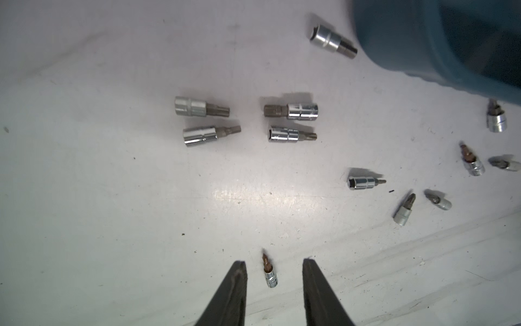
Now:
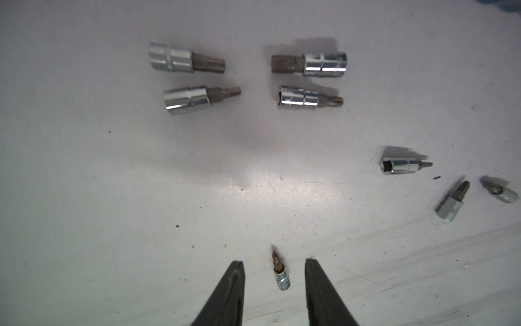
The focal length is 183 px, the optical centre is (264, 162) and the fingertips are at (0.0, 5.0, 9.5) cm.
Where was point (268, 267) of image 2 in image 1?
[258, 268]
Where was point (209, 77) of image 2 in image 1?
[217, 119]
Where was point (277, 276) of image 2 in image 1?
[266, 275]
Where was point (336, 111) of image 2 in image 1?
[312, 143]
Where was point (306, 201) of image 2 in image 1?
[290, 211]
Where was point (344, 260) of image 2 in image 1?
[323, 260]
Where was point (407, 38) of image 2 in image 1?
[361, 93]
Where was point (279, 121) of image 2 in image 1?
[269, 150]
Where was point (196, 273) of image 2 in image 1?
[196, 275]
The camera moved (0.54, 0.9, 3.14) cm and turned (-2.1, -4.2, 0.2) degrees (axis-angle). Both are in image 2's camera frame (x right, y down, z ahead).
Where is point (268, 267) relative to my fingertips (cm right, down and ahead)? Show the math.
Same point in image 1: (258, 268)
Lens distortion: small
Corrected for the turn = (258, 268) rotated by (2.1, 4.2, -0.2) degrees = (272, 259)
Parallax in y = 259 - 267 = -8 px, too small to triangulate
Depth ≈ 16.2 cm
Right of the camera ≈ 0.3 cm
Down from the camera ≈ 8.8 cm
Offset = (right, down, depth) - fingertips = (0.3, 8.8, 16.2) - (0.0, 5.0, 9.5) = (0.3, 3.8, 6.7) cm
Between the fingers? no
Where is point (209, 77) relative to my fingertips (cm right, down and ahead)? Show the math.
Same point in image 1: (217, 119)
Lens distortion: small
Corrected for the turn = (217, 119) rotated by (2.1, 4.2, -0.2) degrees = (231, 113)
Parallax in y = 113 - 77 = 36 px
Pixels from centre = 113 - 162 = -49 px
Depth = (focal length × move down - pixels from centre × move ahead) / parallax = (183 × 0.9 - (-49) × 3.14) / 36 = (164.7 - (-153.86)) / 36 = 318.56 / 36 = 8.8 cm
Right of the camera ≈ -2.7 cm
Down from the camera ≈ -3.9 cm
Offset = (right, down, depth) - fingertips = (-2.7, -3.9, 8.8) - (0.0, 5.0, 9.5) = (-2.7, -8.9, -0.7) cm
Between the fingers? no
